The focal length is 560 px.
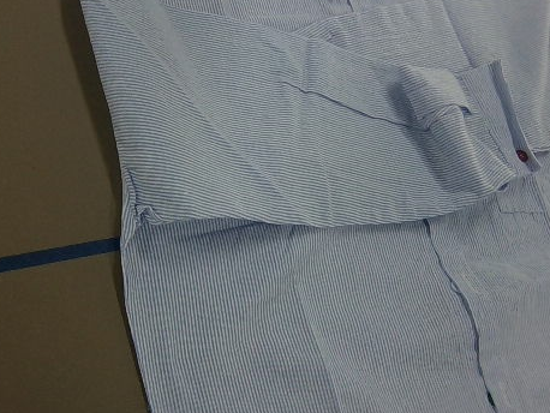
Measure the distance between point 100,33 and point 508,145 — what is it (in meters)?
0.39

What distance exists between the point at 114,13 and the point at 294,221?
21.7 centimetres

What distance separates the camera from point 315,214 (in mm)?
453

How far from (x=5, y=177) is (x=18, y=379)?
13.7cm

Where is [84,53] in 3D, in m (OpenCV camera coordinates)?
(-0.150, -0.121, 0.430)

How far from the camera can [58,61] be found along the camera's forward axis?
0.42m

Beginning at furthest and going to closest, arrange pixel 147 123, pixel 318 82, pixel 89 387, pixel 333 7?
pixel 333 7, pixel 318 82, pixel 147 123, pixel 89 387

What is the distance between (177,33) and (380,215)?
0.23 m

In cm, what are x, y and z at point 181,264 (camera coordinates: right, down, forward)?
(-6.8, 4.3, 40.4)

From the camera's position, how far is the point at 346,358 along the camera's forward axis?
425 millimetres

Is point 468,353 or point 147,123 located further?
point 468,353

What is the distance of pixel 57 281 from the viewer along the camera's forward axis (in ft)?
1.21

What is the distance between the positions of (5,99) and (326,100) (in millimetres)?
261

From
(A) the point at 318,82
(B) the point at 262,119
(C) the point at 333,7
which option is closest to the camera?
(B) the point at 262,119

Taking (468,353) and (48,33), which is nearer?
(48,33)

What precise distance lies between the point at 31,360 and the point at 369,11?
16.99 inches

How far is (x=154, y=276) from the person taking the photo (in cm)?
39.4

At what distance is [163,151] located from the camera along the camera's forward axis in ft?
1.37

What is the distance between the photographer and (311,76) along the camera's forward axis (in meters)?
0.50

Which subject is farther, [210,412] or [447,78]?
[447,78]

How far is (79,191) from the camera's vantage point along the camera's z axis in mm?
394

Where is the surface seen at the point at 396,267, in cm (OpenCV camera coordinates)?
(9.9, 5.0, 46.7)

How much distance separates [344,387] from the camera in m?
0.41
